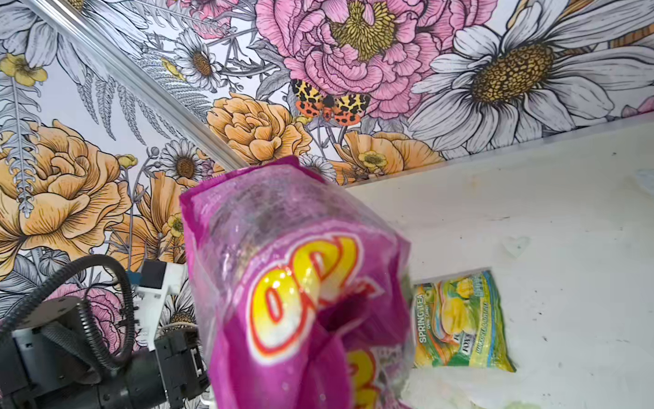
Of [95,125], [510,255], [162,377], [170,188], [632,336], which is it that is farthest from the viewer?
[170,188]

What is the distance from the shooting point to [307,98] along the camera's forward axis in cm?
65.4

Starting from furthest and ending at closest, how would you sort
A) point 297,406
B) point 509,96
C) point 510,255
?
point 509,96
point 510,255
point 297,406

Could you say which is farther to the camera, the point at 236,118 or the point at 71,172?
the point at 236,118

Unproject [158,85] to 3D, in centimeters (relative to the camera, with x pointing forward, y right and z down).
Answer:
(70.9, -41.0, -26.7)

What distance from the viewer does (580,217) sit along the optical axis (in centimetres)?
49.5

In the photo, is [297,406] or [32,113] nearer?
[297,406]

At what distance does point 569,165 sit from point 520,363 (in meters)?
0.291

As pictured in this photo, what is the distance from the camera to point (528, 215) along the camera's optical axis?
0.535m

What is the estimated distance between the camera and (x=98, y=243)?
1.917ft

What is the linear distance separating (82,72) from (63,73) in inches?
1.44

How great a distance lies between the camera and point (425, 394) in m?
0.471

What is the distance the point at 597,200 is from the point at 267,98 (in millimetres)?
568

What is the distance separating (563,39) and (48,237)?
34.57 inches

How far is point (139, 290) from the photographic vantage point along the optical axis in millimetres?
305

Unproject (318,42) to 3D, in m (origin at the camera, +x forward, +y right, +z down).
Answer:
(0.551, -0.021, -0.255)

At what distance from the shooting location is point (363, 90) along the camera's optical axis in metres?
0.606

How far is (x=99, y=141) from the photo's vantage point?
613 mm

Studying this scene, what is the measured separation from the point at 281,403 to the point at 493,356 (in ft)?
1.508

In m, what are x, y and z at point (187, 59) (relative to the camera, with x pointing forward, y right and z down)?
(0.637, -0.298, -0.287)

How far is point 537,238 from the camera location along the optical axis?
0.509 m

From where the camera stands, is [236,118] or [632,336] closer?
[632,336]

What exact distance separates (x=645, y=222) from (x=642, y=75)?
0.188m
